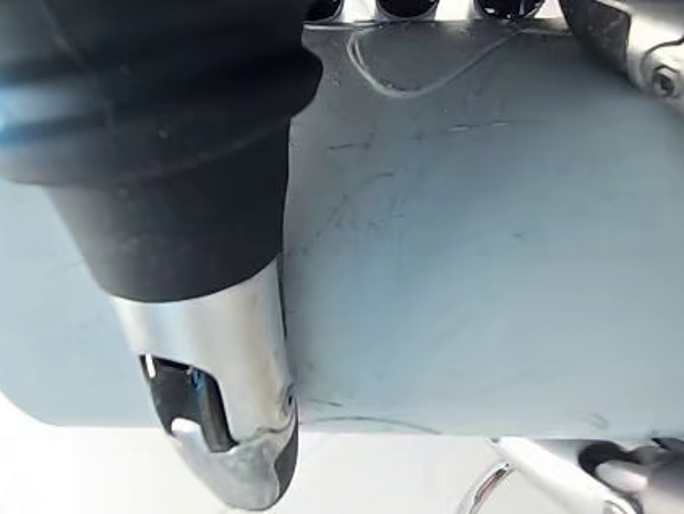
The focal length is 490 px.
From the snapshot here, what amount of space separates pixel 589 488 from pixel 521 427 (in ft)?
0.062

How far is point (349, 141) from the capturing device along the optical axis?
0.295 ft

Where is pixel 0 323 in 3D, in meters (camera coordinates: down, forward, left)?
(0.013, 0.092, 0.068)

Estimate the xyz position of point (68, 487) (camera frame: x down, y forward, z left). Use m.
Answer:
(0.284, 0.576, 0.336)

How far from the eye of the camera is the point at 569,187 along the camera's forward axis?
3.61 inches

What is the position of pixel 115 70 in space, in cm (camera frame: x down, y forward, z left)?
(-1.9, 4.8, 2.3)

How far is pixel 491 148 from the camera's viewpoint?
3.60 inches

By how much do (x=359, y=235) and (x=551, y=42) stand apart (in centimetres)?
5.0

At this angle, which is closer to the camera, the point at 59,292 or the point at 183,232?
the point at 183,232

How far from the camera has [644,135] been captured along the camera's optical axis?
92mm

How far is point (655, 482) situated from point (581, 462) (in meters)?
0.012

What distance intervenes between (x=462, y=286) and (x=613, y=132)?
0.038 metres

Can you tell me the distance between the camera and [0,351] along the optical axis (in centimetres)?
9.4

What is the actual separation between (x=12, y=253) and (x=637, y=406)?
118mm

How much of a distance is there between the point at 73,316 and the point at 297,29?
0.072 m

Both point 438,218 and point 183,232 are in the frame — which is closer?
point 183,232

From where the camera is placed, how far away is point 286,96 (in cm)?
5.7

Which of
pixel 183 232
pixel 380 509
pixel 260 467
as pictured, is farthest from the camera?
pixel 380 509

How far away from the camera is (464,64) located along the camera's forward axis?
0.090m

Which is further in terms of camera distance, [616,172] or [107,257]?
[616,172]

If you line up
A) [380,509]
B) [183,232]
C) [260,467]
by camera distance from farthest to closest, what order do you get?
[380,509]
[260,467]
[183,232]

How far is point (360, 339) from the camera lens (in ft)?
0.299

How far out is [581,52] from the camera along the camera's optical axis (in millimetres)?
95
